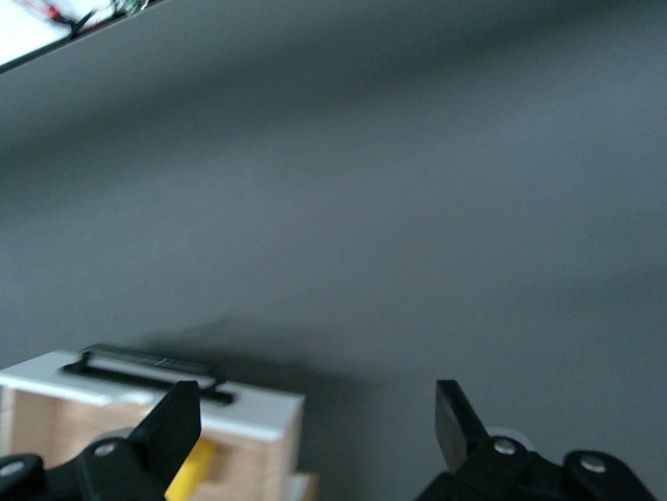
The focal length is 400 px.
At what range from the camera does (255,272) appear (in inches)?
21.12

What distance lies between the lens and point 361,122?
49.3cm

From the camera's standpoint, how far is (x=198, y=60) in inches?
20.04

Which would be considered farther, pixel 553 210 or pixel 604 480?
pixel 553 210

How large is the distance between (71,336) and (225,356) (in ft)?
0.786

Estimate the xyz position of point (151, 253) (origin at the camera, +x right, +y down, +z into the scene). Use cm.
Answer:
(-25.4, 0.1, 55.3)

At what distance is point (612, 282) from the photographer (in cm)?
47.7

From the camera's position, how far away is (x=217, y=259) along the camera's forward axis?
54.1 centimetres

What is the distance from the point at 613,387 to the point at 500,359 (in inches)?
5.46

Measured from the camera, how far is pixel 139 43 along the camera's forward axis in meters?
0.517

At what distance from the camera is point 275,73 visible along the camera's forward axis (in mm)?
499

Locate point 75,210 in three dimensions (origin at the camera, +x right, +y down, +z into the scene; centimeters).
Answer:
(-36.6, -5.9, 56.1)

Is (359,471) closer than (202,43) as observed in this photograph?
No

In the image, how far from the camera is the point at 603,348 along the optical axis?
48.9cm

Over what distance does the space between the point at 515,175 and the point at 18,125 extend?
66.5 cm

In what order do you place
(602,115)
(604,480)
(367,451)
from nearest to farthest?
1. (604,480)
2. (602,115)
3. (367,451)

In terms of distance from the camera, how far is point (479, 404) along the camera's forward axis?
1.704 ft

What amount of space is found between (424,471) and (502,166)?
1.348 ft

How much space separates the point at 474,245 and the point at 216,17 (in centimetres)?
42.8

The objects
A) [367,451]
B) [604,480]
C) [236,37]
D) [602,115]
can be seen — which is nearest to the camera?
[604,480]

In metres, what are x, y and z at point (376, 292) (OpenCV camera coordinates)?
(0.052, 0.052, 0.518)

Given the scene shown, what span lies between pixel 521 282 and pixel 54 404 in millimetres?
591

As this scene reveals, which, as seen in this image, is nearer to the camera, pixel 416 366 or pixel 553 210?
pixel 553 210
